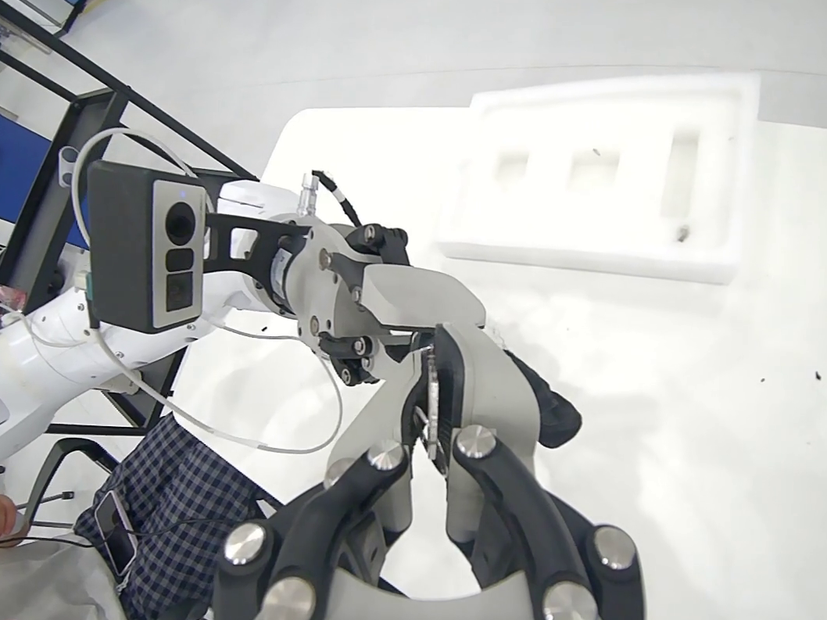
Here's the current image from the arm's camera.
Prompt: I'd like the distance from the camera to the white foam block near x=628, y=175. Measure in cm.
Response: Roughly 37.9 cm

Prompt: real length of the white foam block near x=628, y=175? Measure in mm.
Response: Roughly 298 mm

